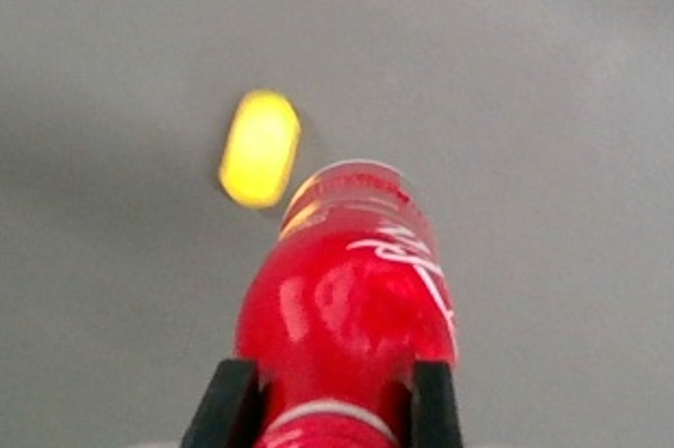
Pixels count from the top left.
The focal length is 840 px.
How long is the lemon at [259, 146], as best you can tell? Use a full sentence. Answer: The estimated length of the lemon at [259, 146] is 8.1 cm.
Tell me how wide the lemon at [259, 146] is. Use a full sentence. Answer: To grasp the lemon at [259, 146], the gripper must open about 4.9 cm.
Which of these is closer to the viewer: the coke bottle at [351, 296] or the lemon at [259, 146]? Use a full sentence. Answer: Between the coke bottle at [351, 296] and the lemon at [259, 146], the one closer to the camera is the coke bottle.
